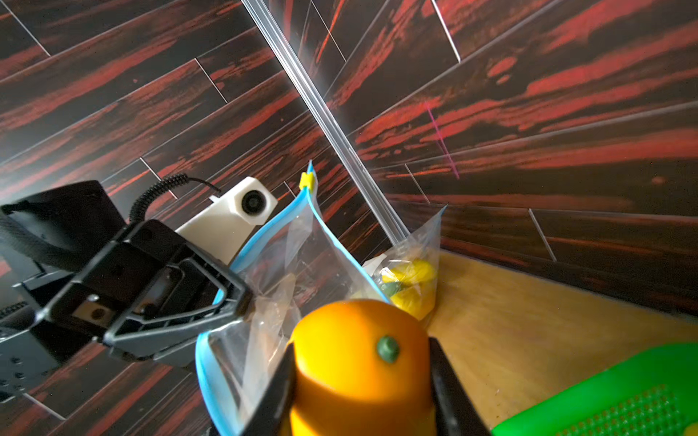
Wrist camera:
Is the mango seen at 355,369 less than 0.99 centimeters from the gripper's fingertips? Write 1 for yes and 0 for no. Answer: 0
